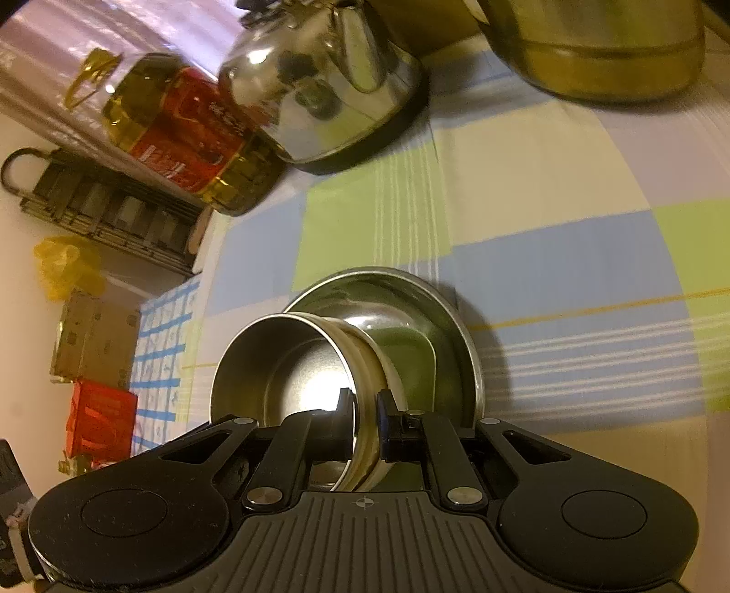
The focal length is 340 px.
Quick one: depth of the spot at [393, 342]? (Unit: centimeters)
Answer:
Roughly 26.0 centimetres.
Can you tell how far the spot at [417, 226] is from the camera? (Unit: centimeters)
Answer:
Roughly 29.9 centimetres.
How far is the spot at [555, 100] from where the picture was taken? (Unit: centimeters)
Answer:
Roughly 24.8 centimetres.
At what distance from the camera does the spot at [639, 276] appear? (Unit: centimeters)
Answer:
Roughly 17.2 centimetres.
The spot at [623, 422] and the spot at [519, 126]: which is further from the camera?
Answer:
The spot at [519, 126].
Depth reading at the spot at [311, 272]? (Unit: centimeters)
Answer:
Roughly 35.9 centimetres.
